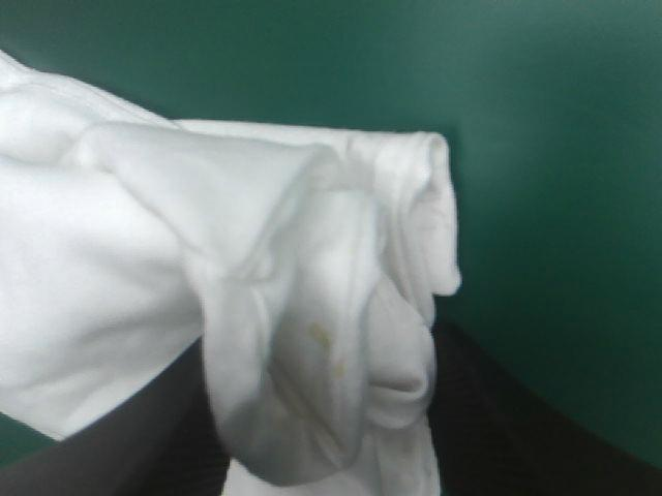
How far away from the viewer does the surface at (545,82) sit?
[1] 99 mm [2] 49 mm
[1] 99 mm
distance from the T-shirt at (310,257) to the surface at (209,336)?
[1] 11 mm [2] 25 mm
[2] 25 mm
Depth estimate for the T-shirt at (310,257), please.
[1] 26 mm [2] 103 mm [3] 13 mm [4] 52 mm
[2] 103 mm
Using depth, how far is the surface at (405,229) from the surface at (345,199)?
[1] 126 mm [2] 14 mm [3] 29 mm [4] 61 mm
[2] 14 mm
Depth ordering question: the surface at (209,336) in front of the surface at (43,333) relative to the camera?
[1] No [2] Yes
[2] Yes
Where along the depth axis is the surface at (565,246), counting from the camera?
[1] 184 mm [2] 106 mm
[2] 106 mm
